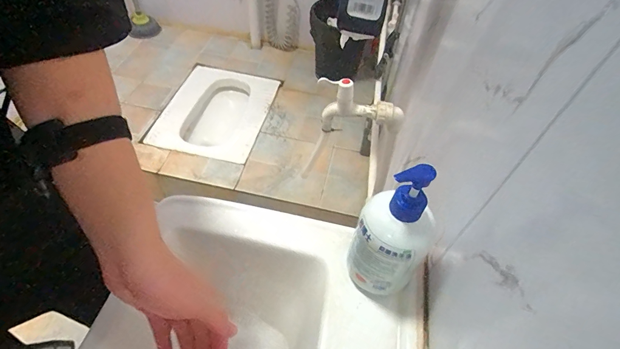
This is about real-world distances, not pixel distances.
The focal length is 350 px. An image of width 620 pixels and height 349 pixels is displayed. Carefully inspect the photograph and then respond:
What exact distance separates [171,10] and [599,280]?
1923 millimetres

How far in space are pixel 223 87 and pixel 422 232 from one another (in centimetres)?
141.7

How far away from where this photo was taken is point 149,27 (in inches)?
70.65

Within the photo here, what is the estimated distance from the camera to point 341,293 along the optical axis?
1.353ft

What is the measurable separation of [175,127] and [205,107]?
158 mm

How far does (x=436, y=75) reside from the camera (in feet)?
3.919

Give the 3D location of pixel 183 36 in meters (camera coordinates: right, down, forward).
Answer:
(-0.596, -0.654, 1.656)

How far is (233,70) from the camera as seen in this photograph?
1602 millimetres

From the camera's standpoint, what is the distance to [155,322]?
0.368 meters

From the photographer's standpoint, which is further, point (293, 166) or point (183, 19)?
point (183, 19)

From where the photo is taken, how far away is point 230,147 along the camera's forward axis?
134.6 centimetres

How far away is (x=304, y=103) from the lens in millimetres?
1549

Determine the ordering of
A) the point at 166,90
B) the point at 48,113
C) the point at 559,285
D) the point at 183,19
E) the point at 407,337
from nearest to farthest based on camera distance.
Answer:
the point at 48,113
the point at 407,337
the point at 559,285
the point at 166,90
the point at 183,19

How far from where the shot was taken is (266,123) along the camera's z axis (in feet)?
4.696

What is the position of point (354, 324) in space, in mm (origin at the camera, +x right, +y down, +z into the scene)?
(49, 168, 391)

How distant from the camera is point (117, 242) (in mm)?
300

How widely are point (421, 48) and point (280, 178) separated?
2.163 ft

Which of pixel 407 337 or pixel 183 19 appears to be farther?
pixel 183 19

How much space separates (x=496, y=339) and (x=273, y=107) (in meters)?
1.140

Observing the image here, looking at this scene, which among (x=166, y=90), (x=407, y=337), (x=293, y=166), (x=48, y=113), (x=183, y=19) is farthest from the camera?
(x=183, y=19)

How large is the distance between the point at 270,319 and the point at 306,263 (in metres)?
0.096

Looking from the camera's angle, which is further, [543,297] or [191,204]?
[543,297]

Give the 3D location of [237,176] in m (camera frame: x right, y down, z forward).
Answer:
(-0.259, 0.008, 1.260)
